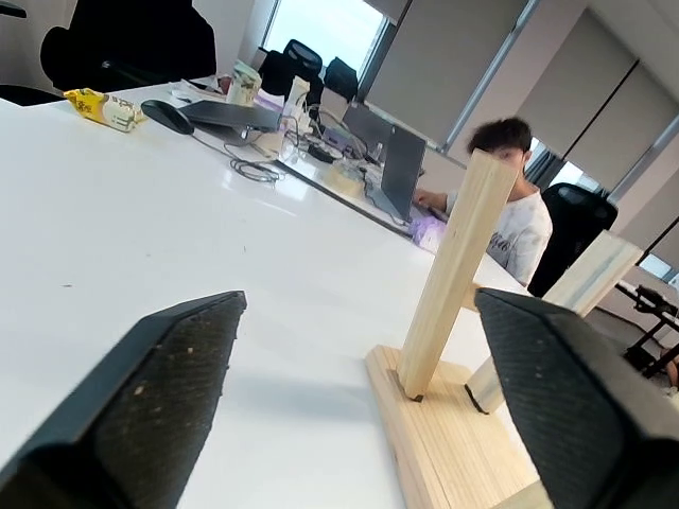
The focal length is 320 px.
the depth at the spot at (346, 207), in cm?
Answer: 78.0
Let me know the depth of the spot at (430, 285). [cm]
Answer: 27.2
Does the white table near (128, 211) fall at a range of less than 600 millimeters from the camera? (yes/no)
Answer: Yes
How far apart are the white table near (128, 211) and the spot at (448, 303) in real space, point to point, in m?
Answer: 0.353
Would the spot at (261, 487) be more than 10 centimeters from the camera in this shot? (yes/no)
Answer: Yes
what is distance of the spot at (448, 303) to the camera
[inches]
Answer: 10.2
